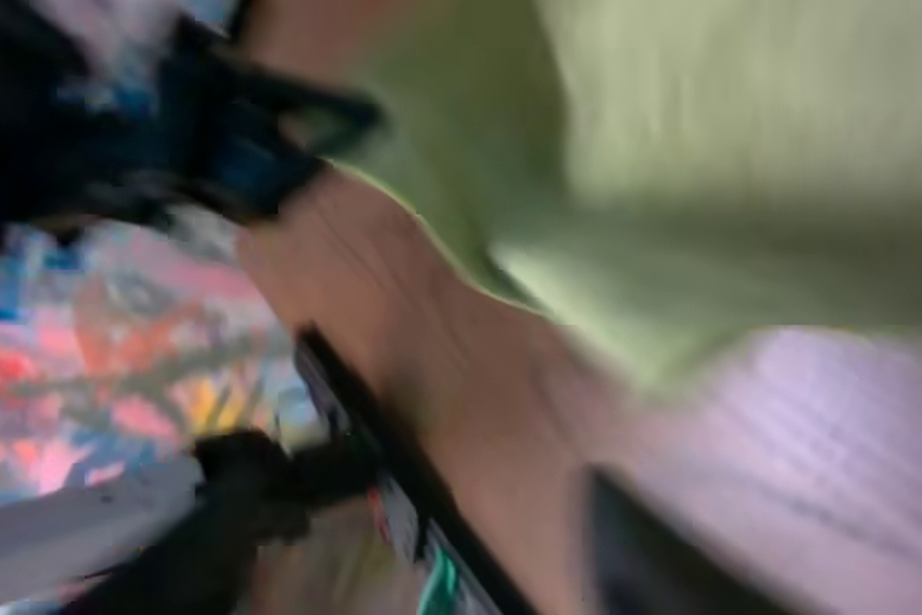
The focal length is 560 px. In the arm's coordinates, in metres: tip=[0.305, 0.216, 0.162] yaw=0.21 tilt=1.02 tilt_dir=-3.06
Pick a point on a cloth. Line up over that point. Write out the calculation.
Cloth: at (764, 149)
Going straight down, the gripper lands at: (870, 323)
Error right in the image ≈ -0.044 m
Error up in the image ≈ 0.053 m
Image right, in the arm's axes = (cos(yaw), sin(yaw)) = (cos(0.21), sin(0.21)) = (0.978, 0.208)
Image up, in the arm's axes = (-sin(yaw), cos(yaw)) = (-0.208, 0.978)
Move = error right · image right + error up · image up = -0.044 · (0.978, 0.208) + 0.053 · (-0.208, 0.978) = (-0.054, 0.043) m
Target = tip + move = (0.305, 0.216) + (-0.054, 0.043) = (0.251, 0.259) m
Distance to move = √((-0.054)² + 0.043²) = 0.069 m
Already lined up (within 0.02 m)? 0.069 ≥ 0.02, so no
